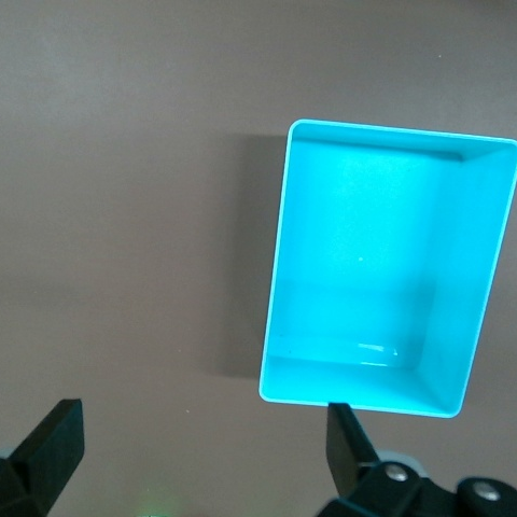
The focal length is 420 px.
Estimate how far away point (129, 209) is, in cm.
55.3
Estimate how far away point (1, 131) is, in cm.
53.6
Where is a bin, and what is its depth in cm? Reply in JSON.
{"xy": [390, 269], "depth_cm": 56.2}
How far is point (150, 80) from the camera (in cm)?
52.0
